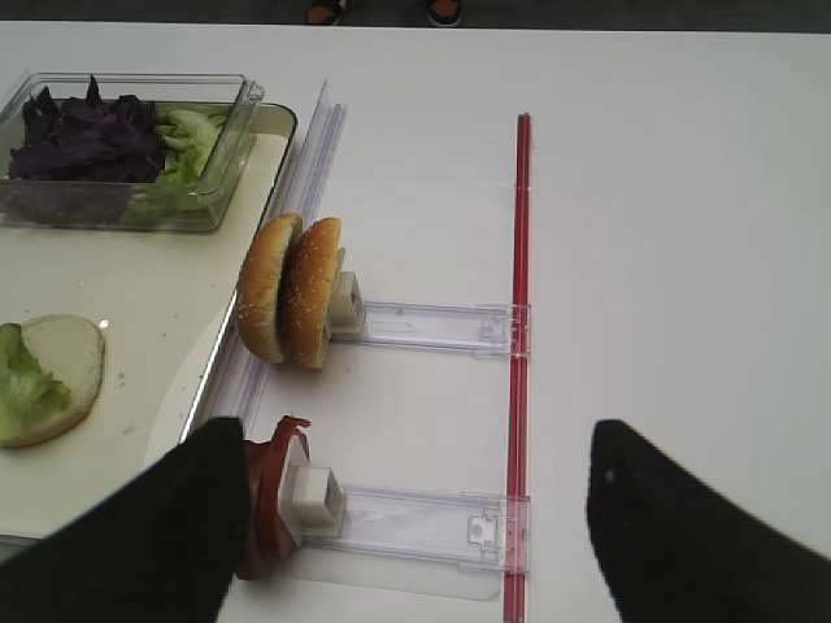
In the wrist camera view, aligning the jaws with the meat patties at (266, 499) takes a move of 6.9 centimeters left and 12.1 centimeters down.
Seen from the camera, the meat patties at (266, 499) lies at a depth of 29.2 centimeters.
